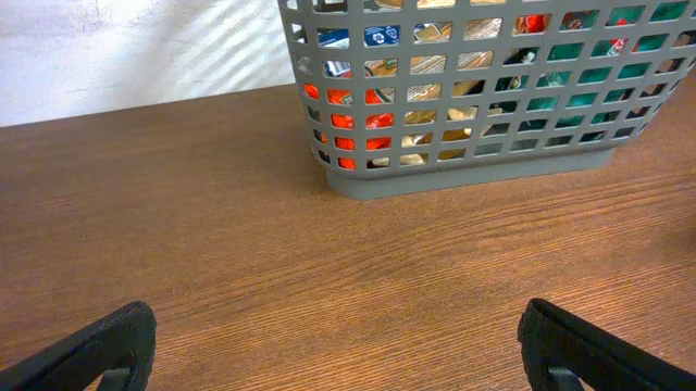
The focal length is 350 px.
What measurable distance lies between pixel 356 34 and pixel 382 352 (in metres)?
0.22

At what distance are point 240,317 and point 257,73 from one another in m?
0.43

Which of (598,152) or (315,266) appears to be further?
(598,152)

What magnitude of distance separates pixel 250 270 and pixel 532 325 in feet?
0.83

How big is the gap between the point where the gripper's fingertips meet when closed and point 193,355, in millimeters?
204

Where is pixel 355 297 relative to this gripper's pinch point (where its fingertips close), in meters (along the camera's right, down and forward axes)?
(0.005, 0.047, 0.186)

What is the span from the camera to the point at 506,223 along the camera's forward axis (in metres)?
0.34

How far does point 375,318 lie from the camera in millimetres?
266

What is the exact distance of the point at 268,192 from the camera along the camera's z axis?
382 millimetres

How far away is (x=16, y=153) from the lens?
0.46 m

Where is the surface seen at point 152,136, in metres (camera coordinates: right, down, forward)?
(-0.271, -0.083, 0.482)

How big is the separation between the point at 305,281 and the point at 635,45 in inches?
12.93

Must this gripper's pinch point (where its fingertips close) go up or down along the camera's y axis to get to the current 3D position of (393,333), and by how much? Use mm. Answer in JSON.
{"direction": "down", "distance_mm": 66}

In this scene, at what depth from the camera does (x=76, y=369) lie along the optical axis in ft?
0.21

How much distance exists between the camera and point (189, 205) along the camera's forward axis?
37.1cm

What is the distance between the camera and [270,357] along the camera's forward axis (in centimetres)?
24.6

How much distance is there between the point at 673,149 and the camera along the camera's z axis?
417 mm

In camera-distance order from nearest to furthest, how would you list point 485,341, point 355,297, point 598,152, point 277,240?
point 485,341, point 355,297, point 277,240, point 598,152

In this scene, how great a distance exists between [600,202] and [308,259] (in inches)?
11.65

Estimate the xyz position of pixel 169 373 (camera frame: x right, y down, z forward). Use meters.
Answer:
(-0.123, 0.121, 0.239)

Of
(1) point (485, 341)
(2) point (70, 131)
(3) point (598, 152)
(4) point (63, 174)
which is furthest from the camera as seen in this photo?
(2) point (70, 131)

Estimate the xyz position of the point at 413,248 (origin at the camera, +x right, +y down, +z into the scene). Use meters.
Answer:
(0.057, 0.046, 0.316)

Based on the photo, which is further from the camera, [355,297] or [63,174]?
[63,174]

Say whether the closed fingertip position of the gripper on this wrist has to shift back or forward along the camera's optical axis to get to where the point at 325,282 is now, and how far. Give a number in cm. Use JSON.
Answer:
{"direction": "forward", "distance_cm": 19.7}

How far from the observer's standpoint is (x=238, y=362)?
0.24 meters

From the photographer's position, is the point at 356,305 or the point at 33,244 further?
the point at 33,244

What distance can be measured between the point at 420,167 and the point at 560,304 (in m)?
0.16
